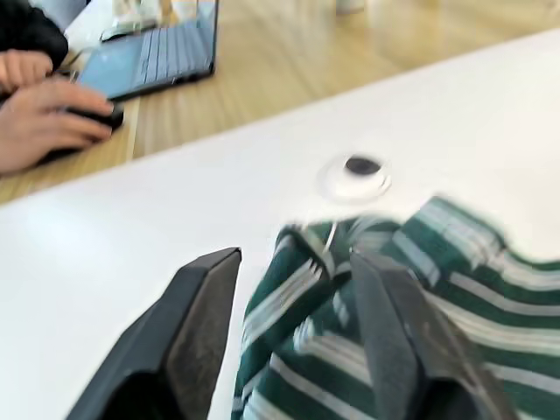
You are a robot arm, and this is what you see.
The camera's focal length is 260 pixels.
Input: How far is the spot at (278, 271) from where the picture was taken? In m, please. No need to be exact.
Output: 0.15 meters
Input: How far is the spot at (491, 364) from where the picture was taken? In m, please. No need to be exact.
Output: 0.13 meters
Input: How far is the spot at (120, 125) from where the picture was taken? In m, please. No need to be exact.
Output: 0.34 meters
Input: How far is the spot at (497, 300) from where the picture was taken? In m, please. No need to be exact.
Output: 0.14 meters
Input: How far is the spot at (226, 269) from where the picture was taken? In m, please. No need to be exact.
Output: 0.09 meters
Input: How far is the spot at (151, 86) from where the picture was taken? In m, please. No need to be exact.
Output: 0.38 meters
